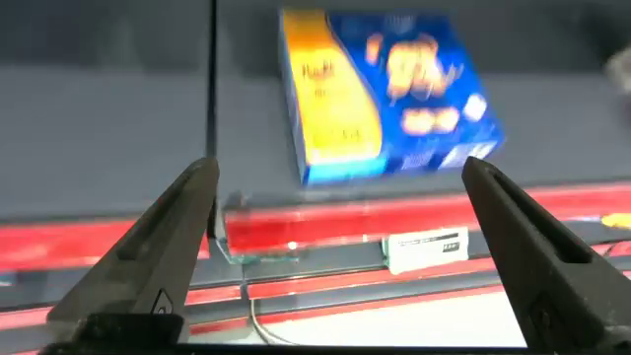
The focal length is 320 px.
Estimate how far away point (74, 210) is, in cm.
23.0
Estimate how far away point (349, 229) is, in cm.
28.0
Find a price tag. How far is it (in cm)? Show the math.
Pixel: (425, 249)
Endpoints: (383, 256), (468, 244)
Size in the image = sqrt((468 - 383)**2 + (256 - 244)**2) = 86 px
Real size ~ 18.3 cm
Distance from the camera = focal length * real size / size in the image = 320 * 18.3 / 86 = 68.1 cm
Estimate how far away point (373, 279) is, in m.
0.685
